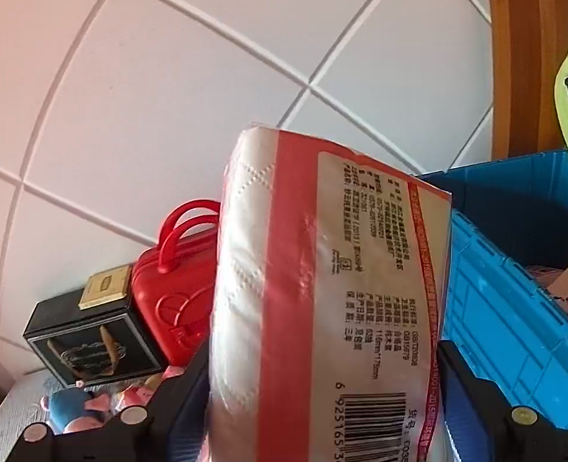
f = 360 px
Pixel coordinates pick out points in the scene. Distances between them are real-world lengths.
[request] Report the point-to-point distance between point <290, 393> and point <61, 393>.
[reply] 28.0 inches
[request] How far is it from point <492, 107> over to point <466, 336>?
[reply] 26.4 inches
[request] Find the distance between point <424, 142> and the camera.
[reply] 31.1 inches
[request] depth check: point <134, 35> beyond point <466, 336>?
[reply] yes
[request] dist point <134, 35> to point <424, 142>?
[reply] 26.1 inches
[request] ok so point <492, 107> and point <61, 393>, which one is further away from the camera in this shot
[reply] point <492, 107>
